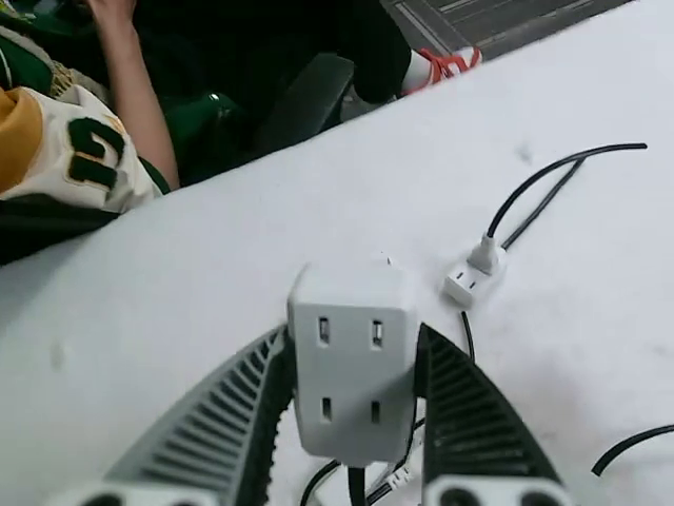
(1) What's the straight distance from pixel [457, 207] over to pixel [479, 104] (cm)?
Solution: 10.1
(2) Is pixel [52, 229] set back farther from the camera than pixel [203, 473]? Reply YES or NO.
Solution: YES
(3) Pixel [479, 104] is how far from the camera (cm)?
Solution: 40.6
(4) distance from camera to pixel [607, 76] (cm)?
Solution: 40.7
(5) Please report the distance between the lens and pixel [457, 207]. Measure in cm.
Solution: 36.8
(6) what is distance of pixel [472, 169] to the camera
Measure in cm.
Solution: 38.1
(7) What's the z-distance of pixel [140, 292] from the camera (cm)?
Solution: 36.5
